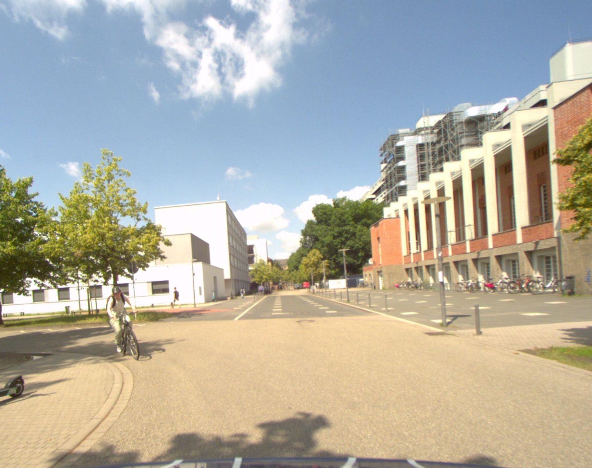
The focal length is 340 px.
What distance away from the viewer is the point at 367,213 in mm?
78487

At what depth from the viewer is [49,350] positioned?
369 inches

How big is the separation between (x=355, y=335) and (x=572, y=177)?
576 cm

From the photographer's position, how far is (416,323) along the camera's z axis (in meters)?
12.1

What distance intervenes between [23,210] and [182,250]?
21.4 meters

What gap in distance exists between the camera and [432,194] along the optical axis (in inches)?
1463

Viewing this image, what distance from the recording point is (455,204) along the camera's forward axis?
125ft

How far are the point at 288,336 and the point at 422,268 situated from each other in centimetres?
3434

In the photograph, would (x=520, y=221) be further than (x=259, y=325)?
Yes

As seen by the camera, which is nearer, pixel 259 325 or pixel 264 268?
pixel 259 325

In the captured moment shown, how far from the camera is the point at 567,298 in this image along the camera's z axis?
1651cm

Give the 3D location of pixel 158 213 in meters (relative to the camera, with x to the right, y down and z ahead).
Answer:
(-23.53, -3.54, 55.17)

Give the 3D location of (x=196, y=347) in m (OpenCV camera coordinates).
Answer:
(-2.74, 3.09, 8.58)

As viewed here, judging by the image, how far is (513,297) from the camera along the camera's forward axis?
19395 millimetres

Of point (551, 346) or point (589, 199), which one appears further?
point (551, 346)

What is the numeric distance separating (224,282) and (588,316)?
138ft

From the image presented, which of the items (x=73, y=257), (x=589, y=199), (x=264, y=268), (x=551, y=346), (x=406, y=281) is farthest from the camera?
(x=264, y=268)

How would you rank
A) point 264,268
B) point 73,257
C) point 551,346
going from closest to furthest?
point 551,346
point 73,257
point 264,268

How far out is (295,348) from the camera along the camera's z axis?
816cm

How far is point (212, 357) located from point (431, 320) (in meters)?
8.38

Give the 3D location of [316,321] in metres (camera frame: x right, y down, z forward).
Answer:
(0.73, 3.54, 13.49)

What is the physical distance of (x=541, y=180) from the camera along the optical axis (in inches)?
1060

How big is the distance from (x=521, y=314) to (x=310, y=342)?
314 inches
